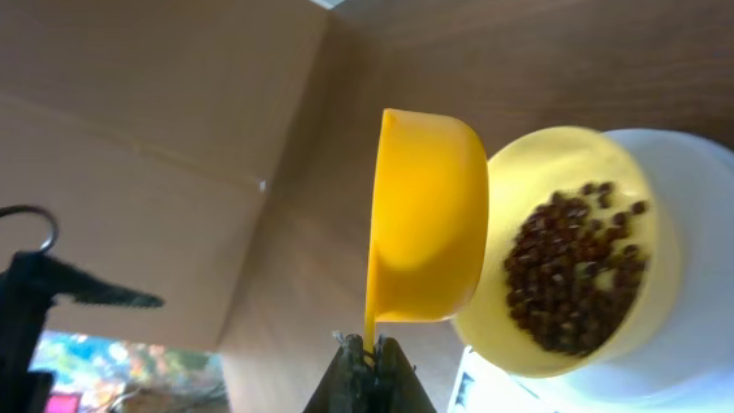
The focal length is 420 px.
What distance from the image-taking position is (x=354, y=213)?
55.6cm

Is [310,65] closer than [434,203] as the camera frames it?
No

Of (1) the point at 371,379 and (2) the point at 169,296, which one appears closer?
(1) the point at 371,379

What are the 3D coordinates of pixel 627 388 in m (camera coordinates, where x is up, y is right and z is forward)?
(-0.083, 0.119, 0.189)

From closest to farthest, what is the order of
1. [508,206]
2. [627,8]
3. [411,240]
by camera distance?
1. [411,240]
2. [508,206]
3. [627,8]

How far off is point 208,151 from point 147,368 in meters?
2.038

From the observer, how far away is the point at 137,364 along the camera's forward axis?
238.0cm

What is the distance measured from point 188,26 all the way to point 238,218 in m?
0.399

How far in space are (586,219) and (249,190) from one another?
0.806m

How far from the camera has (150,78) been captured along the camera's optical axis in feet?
2.692

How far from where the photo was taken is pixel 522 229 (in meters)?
0.253

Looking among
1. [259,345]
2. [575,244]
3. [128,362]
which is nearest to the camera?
[575,244]

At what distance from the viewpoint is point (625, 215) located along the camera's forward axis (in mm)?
202

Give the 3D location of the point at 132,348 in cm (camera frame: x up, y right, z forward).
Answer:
(-78.8, -130.5, 236.8)

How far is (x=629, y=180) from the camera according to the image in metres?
0.201

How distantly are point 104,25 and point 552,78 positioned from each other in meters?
0.805

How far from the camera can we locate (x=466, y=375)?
0.294 metres

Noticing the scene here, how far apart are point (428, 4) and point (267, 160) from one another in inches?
20.42

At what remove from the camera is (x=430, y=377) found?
0.352 m

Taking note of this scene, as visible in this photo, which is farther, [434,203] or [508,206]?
[508,206]

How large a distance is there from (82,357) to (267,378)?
7.339ft

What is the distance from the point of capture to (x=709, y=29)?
23.7 cm

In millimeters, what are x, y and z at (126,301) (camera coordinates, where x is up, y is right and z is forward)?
(-64, -162, 287)
